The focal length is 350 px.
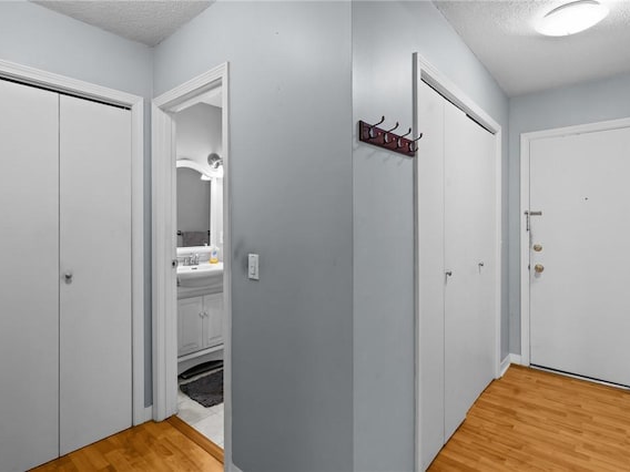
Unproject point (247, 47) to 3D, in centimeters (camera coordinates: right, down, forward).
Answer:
(-32, -90, 166)

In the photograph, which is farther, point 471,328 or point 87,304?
point 471,328

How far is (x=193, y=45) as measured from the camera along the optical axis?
198 cm

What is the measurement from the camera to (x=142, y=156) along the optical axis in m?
2.24

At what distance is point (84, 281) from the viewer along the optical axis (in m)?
2.03

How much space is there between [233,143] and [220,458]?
1.70 m

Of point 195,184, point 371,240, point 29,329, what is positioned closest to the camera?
point 371,240

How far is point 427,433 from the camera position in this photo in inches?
71.3

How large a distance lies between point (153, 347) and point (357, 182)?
6.02ft

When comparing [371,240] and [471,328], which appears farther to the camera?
[471,328]

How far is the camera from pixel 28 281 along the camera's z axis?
1.84 meters

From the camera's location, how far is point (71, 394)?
1.99m

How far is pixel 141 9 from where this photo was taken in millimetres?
1890

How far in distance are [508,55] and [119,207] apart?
2797mm

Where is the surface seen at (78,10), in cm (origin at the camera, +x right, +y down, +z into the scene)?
(-128, -122, 189)

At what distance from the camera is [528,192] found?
3.20 metres

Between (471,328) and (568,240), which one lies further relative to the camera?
(568,240)

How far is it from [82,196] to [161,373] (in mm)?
1205

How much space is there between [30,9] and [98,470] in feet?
8.00

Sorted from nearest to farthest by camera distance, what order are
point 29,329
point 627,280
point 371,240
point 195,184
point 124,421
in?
point 371,240
point 29,329
point 124,421
point 627,280
point 195,184

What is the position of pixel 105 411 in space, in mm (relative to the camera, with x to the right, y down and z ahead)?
(-1267, 1064, 2123)

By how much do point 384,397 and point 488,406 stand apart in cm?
151

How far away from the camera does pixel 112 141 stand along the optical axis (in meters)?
2.13
